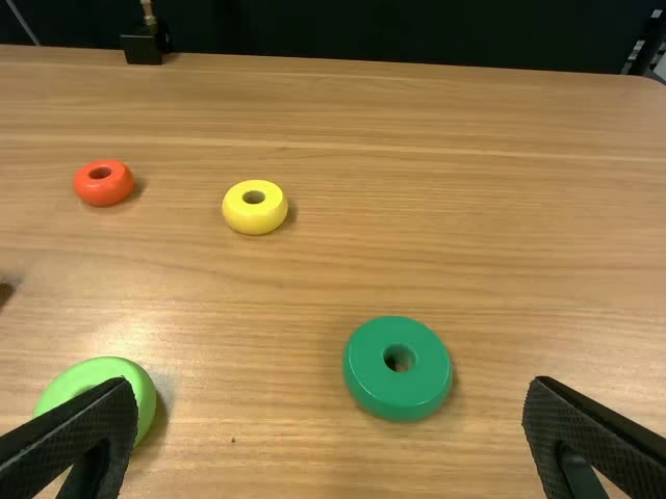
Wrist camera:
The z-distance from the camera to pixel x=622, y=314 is 26.1 cm.
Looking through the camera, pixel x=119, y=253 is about 28.3 cm away.
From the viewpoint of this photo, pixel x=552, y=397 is 8.2 cm away.
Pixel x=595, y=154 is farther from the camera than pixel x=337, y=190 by 5.9 cm.
